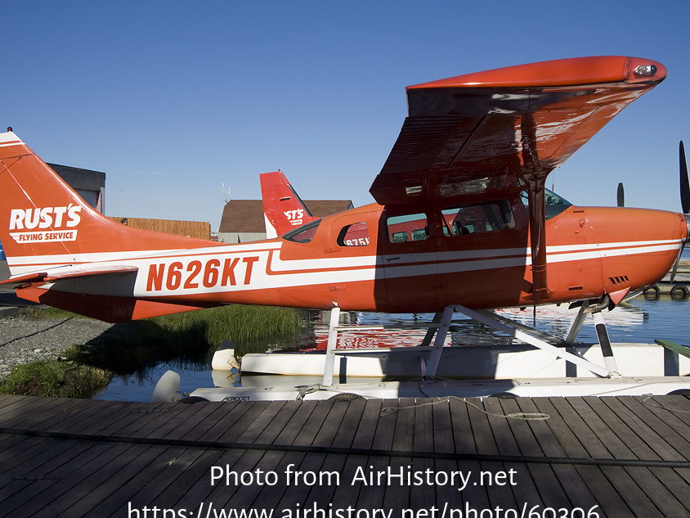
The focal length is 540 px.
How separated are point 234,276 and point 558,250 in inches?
158

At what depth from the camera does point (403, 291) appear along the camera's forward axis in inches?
259

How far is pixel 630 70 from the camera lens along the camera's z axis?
345 centimetres

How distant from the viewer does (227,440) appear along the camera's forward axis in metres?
3.99

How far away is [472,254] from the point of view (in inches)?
250

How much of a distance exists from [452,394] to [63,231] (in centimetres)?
548

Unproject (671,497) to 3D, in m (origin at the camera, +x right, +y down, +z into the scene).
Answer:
(1.79, 1.31, 2.91)

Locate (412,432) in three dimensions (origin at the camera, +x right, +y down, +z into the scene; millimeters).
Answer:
(506, 1296, 4027)

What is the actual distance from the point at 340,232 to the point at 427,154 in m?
2.10

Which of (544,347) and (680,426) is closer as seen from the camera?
(680,426)

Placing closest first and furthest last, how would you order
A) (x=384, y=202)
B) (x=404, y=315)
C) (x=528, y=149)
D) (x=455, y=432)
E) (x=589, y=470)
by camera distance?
(x=589, y=470) → (x=455, y=432) → (x=528, y=149) → (x=384, y=202) → (x=404, y=315)

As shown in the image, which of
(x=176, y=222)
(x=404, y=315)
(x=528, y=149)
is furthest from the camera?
(x=176, y=222)

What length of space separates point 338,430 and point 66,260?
5.10m

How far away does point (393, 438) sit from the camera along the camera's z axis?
392 centimetres

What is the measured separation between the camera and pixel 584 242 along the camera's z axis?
6.26 m

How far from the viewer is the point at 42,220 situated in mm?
7366

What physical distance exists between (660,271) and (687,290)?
20.4m

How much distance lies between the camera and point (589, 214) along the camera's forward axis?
20.8 ft

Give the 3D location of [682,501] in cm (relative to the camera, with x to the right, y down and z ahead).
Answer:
(183, 131, 287)

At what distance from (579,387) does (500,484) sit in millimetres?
3177

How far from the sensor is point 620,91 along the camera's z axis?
12.1 ft

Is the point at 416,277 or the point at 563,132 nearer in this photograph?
the point at 563,132

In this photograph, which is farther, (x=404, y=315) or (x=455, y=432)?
(x=404, y=315)
